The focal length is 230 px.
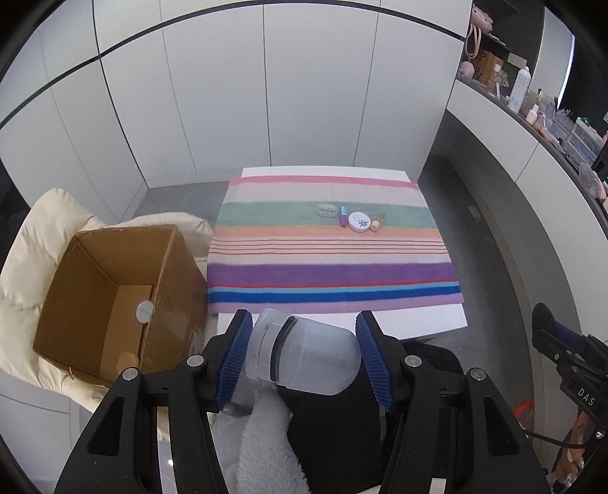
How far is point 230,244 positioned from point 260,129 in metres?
0.82

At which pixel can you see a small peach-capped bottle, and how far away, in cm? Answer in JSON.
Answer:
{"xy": [377, 221], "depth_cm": 55.5}

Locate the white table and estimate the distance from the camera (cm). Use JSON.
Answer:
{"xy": [418, 323], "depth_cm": 43.5}

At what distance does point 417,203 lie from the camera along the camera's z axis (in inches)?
24.98

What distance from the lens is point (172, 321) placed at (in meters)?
0.31

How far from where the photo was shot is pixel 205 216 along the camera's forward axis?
3.908ft

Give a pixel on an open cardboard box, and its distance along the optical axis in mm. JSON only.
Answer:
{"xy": [114, 289], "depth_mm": 473}

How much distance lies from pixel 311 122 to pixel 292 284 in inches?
36.08

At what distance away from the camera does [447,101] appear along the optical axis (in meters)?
0.82

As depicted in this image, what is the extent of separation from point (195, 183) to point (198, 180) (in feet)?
0.13

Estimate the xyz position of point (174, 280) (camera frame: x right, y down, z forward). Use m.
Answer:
(-0.199, 0.036, 0.325)

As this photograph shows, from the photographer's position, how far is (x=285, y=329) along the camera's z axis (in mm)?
110

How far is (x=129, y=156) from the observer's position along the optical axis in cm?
105.6

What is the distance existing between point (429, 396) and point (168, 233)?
409 mm

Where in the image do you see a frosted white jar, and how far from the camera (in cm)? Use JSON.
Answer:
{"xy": [304, 357], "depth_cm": 10.3}

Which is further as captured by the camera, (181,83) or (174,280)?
(181,83)

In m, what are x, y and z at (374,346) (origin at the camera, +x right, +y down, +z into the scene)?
(0.029, 0.036, 0.086)

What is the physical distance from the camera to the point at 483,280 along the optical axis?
1007 millimetres

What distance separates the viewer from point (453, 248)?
1115 mm

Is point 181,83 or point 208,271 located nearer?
point 208,271

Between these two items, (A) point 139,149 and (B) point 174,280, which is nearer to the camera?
(B) point 174,280

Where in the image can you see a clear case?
[326,209]

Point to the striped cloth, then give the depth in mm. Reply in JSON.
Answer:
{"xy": [331, 274], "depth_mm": 496}
